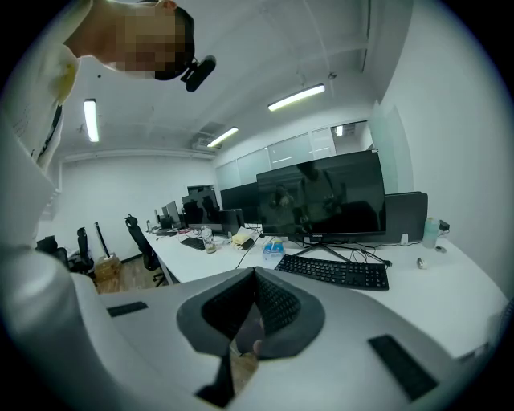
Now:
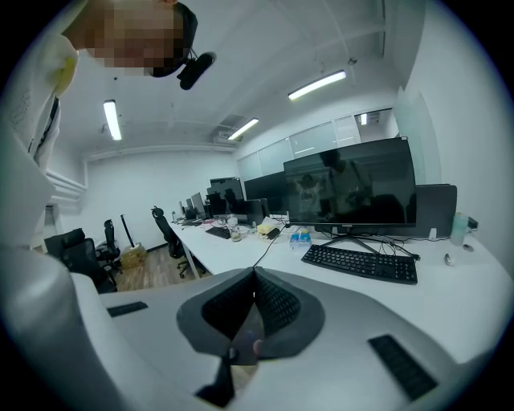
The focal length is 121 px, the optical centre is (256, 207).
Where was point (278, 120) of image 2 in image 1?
[257, 130]
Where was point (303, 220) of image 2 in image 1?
[278, 229]
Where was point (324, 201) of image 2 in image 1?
[297, 210]
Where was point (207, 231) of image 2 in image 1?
[182, 242]
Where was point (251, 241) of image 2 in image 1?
[226, 252]
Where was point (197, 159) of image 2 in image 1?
[175, 165]
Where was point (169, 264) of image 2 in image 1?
[145, 276]
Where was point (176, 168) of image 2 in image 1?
[152, 174]
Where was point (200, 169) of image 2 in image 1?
[177, 176]
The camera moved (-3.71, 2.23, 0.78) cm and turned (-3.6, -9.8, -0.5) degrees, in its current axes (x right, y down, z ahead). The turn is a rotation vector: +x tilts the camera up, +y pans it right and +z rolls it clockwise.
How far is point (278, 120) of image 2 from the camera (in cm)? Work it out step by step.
Same point in image 1: (257, 130)
Lens distortion: too large to triangulate
Depth: about 301.5 cm
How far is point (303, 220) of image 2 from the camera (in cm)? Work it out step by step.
Same point in image 1: (278, 229)
Lens distortion: small
Without the rotation = (278, 229) rotated by (3.6, 9.8, 0.5) degrees = (300, 222)
Parallax in x = 300 - 303 = -3 px, too small to triangulate
Depth: about 61.8 cm
